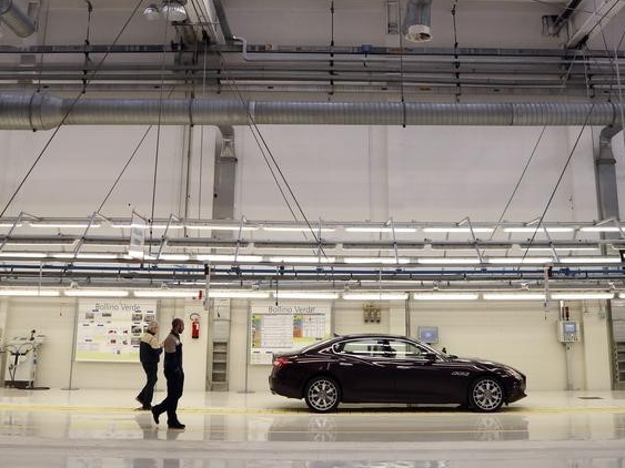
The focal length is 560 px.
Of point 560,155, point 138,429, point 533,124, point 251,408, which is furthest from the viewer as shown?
point 560,155

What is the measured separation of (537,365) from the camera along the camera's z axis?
12766 millimetres

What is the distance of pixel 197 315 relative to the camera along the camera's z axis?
13.0 m

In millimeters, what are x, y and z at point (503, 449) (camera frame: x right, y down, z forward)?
(2018, 2284, 5730)

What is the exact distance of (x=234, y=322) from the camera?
521 inches

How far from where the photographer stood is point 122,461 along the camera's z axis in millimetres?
5436

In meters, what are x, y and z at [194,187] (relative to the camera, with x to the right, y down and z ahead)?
(-2.87, -1.14, 14.00)

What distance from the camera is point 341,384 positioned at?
8.93 m

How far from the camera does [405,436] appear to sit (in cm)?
665

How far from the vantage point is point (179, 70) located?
45.2 feet

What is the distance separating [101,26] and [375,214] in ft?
28.3

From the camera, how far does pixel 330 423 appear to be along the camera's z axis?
7.80 metres

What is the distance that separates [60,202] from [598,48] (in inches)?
558

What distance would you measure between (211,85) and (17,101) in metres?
4.73

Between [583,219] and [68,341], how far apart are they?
12794 mm

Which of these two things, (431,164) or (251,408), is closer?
(251,408)

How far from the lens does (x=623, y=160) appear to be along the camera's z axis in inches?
543

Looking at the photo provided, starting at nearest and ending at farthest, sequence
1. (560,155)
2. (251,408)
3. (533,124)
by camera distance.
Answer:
(251,408), (533,124), (560,155)

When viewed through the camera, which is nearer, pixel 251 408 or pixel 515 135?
pixel 251 408

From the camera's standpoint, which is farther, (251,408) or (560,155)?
(560,155)

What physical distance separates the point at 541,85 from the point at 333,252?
6689 millimetres

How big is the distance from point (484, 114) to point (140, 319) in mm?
9127

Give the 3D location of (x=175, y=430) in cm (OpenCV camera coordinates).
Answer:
(-171, 249, 721)
